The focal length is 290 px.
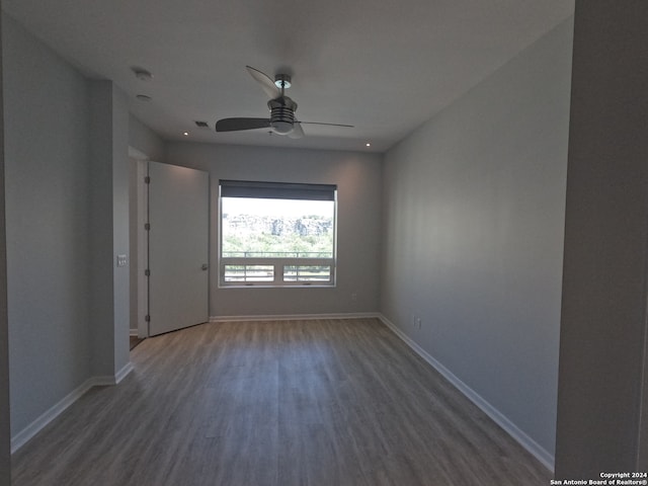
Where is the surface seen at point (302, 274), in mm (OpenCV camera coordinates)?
(-364, 534, 4918)

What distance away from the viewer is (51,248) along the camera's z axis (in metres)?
2.23

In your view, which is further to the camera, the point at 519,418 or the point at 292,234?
the point at 292,234

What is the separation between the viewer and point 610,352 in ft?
1.92

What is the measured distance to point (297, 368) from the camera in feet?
10.2

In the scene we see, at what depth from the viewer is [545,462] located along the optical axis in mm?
1830

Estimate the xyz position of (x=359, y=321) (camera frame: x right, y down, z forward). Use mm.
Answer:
(580, 1266, 4742)

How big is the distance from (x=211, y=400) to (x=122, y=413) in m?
0.65

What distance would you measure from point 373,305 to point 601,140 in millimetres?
4552

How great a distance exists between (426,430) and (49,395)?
2.82 m

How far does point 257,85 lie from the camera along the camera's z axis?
2678mm

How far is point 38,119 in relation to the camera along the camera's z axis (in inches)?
82.7

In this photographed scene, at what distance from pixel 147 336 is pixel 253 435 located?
8.62ft

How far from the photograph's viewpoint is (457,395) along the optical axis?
2.63 metres

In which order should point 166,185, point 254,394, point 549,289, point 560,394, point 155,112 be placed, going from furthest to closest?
point 166,185 > point 155,112 > point 254,394 > point 549,289 > point 560,394

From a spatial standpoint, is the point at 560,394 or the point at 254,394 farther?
the point at 254,394

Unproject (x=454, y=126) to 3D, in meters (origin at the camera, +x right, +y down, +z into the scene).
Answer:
(1.28, -1.15, 2.90)

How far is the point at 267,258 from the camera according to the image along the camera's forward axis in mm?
4805

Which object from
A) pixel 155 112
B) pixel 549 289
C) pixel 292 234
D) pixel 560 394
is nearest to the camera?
pixel 560 394

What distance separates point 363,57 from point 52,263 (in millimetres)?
2841

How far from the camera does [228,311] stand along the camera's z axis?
4.63 m

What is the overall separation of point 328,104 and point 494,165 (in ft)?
5.61

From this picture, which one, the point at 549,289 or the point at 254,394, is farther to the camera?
the point at 254,394
